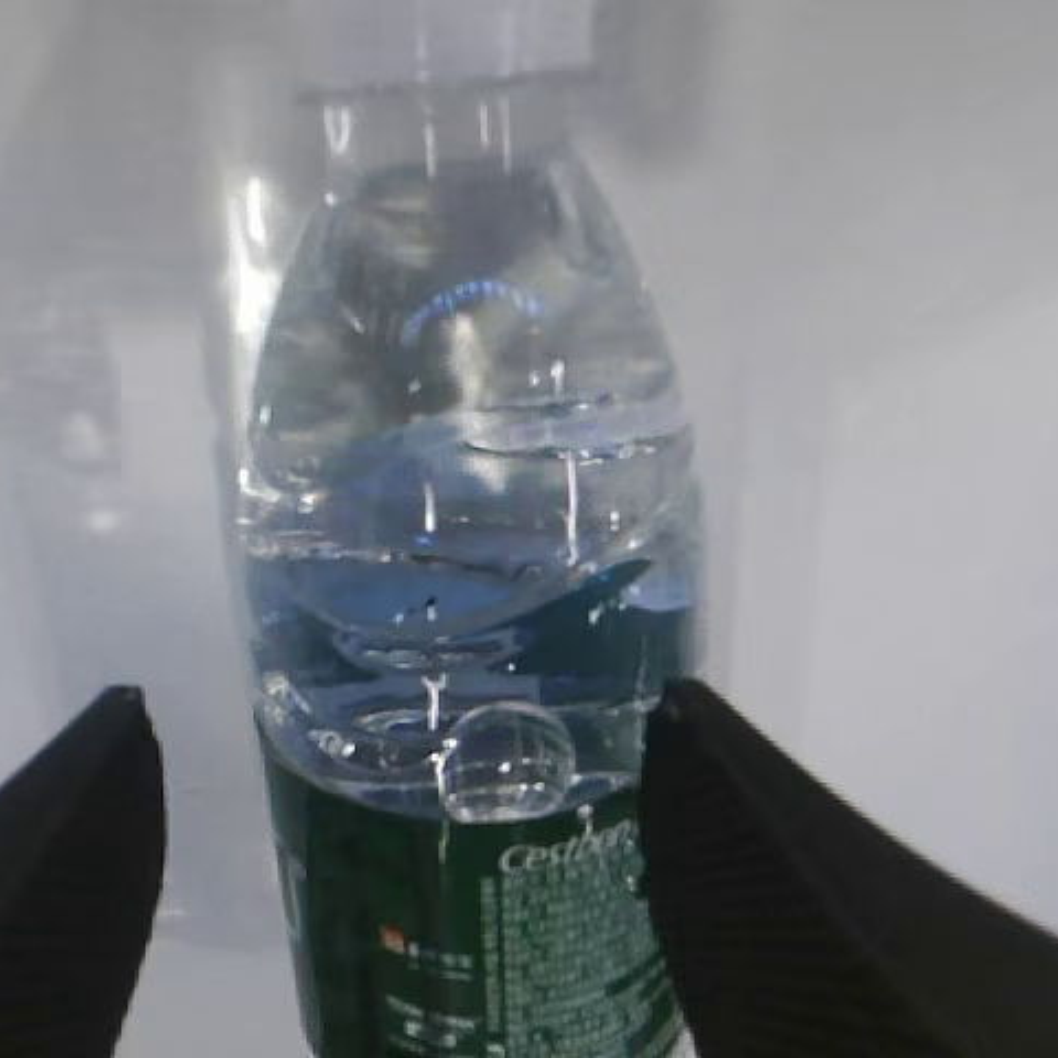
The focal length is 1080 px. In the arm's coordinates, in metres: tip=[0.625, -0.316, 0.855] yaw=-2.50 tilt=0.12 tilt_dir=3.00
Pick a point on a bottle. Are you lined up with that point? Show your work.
Bottle: at (444, 849)
Spot straight below the gripper: (396, 702)
Offset right in the picture ≈ 0.005 m
Offset up in the picture ≈ -0.019 m
Picture right, in the arm's axes = (cos(yaw), sin(yaw)) = (cos(-2.50), sin(-2.50)) = (-0.801, -0.598)
Picture up, in the arm's axes = (-sin(yaw), cos(yaw)) = (0.598, -0.801)
Move = offset right × picture right + offset up × picture up = 0.005 × (-0.801, -0.598) + (-0.019) × (0.598, -0.801) = (-0.015, 0.012) m
Goal = tip + move = (0.625, -0.316) + (-0.015, 0.012) = (0.610, -0.304) m
Distance to move = √((-0.015)² + 0.012²) = 0.019 m
Lined up (within 0.02 m)? 0.019 < 0.02, so yes
